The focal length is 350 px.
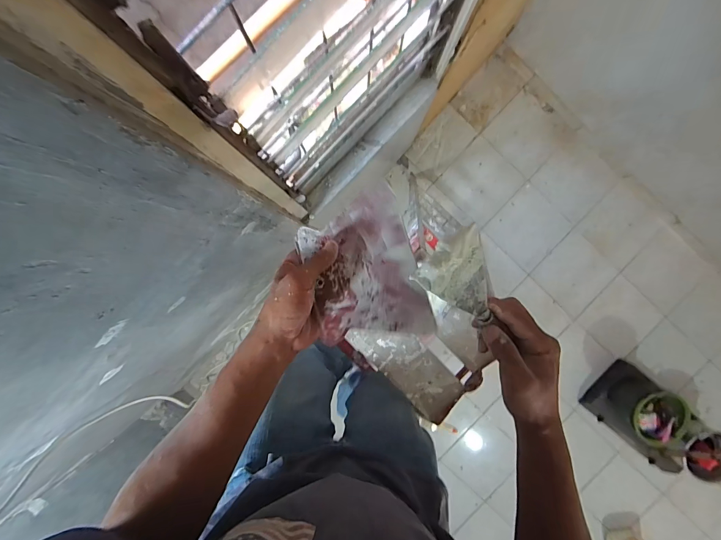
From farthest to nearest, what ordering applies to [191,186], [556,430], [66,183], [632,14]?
[632,14]
[191,186]
[556,430]
[66,183]

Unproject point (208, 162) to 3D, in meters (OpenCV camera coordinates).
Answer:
(-0.198, -0.140, 0.457)

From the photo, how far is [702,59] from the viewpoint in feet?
4.61

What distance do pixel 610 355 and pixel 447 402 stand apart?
1.84 meters

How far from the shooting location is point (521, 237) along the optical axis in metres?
2.11

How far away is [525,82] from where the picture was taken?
204.2 centimetres

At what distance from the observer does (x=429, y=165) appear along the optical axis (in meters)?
2.10

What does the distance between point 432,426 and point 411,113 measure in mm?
1832

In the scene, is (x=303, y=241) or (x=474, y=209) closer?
(x=303, y=241)

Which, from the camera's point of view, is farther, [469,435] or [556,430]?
[469,435]

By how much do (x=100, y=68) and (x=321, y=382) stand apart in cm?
61.6

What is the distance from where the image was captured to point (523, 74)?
201.5 centimetres

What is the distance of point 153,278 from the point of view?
0.56 metres

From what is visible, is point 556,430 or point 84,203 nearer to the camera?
point 84,203

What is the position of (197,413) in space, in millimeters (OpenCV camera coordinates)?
(-161, 142, 347)

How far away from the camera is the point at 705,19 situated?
51.32 inches

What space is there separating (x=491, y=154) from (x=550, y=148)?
315 mm

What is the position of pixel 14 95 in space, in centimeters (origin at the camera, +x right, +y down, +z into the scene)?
(-19.1, -9.7, 19.4)

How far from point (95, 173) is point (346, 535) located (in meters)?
0.37

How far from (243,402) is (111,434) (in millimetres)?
1334

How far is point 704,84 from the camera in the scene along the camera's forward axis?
1.45 metres

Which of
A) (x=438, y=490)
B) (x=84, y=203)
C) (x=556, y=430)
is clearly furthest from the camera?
(x=438, y=490)

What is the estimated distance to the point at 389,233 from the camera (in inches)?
15.02
